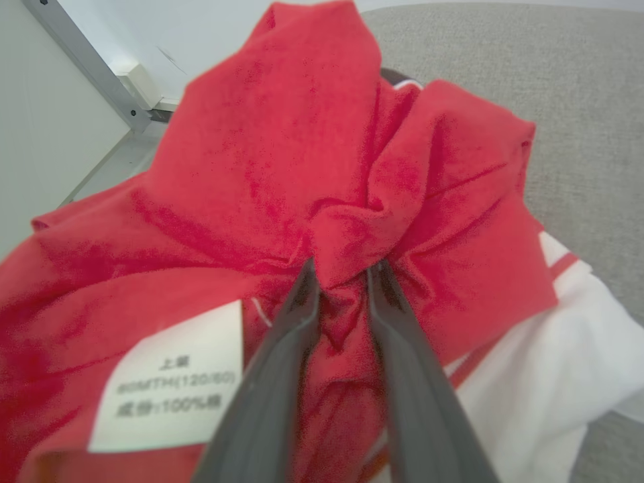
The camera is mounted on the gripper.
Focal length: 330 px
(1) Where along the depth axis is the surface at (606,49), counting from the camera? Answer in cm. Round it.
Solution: Looks like 18 cm.
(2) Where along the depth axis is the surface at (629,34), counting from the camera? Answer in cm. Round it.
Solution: Looks like 18 cm.
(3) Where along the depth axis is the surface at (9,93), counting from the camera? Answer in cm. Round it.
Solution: Looks like 53 cm.
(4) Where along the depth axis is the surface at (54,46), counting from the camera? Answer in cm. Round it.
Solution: Looks like 57 cm.
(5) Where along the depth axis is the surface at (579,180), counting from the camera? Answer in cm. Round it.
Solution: Looks like 13 cm.
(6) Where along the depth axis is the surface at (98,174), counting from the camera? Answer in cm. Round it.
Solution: Looks like 72 cm.
